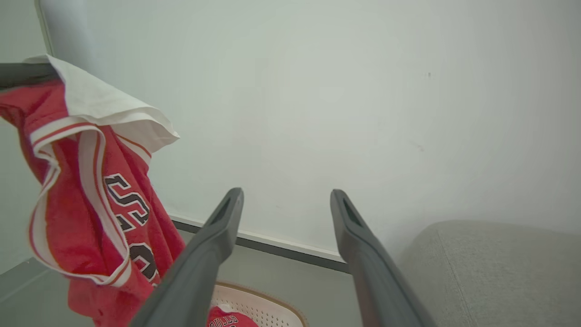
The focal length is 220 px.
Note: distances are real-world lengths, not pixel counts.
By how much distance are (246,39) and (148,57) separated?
33.8 centimetres

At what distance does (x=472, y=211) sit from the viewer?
0.539 metres

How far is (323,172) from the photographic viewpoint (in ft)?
2.042

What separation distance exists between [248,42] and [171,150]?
0.447 m

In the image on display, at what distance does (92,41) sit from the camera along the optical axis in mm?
684

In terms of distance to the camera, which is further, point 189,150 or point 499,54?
point 189,150

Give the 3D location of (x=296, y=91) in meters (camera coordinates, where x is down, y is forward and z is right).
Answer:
(-0.229, 0.558, 0.015)

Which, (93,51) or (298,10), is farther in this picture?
(93,51)

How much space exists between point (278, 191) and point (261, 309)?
0.330 meters

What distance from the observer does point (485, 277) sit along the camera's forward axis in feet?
0.961

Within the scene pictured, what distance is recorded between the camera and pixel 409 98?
1.600ft

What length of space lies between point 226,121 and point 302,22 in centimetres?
32.6

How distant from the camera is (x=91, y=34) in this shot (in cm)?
67.5

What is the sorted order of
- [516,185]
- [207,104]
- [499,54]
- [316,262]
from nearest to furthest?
[499,54]
[516,185]
[207,104]
[316,262]

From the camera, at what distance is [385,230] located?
633 millimetres

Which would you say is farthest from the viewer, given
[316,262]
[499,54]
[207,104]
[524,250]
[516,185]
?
[316,262]

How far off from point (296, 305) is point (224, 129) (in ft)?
1.828

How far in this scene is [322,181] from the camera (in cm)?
63.5

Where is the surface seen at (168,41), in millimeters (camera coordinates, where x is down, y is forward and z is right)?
(-399, 609, -349)

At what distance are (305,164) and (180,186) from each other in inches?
19.68

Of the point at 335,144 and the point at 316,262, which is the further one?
the point at 316,262

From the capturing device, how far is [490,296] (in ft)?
0.877

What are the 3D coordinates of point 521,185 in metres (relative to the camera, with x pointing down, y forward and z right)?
(0.009, 0.480, 0.536)
